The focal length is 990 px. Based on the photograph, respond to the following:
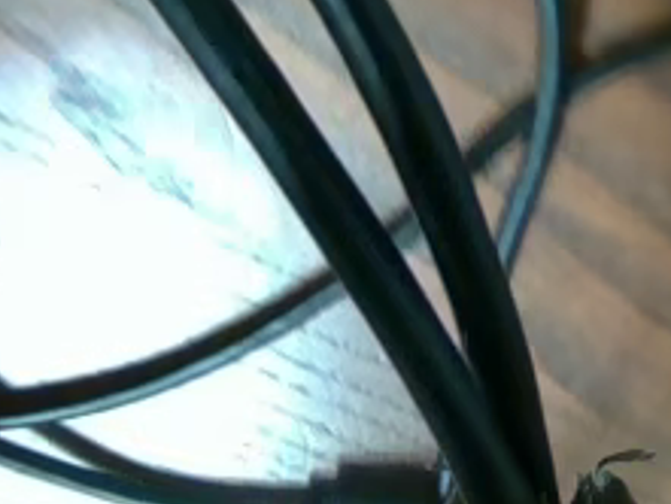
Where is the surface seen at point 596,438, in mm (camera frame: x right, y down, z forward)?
(48, 34, 176)

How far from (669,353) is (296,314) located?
0.07m

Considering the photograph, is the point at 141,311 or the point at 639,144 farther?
the point at 141,311

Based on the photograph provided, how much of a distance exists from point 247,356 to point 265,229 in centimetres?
2.4

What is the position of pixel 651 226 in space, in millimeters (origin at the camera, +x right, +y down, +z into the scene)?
(53, -4, 159)

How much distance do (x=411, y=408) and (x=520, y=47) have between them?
0.07 meters

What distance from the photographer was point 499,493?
0.272ft

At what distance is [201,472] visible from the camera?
0.19 m

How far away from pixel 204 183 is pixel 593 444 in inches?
3.24

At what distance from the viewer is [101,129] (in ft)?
0.55

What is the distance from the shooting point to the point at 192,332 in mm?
178

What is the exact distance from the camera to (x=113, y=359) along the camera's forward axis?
18.2 centimetres

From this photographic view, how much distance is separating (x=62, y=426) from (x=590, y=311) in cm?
9.6

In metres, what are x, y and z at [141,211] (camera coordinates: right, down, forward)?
(-0.031, -0.007, 0.171)

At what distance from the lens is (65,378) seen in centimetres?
18.4

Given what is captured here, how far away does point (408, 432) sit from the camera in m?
0.18

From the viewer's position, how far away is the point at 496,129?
0.16 m

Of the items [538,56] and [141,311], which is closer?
[538,56]

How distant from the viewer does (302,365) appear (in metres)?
0.18

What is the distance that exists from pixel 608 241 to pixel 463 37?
0.138 ft
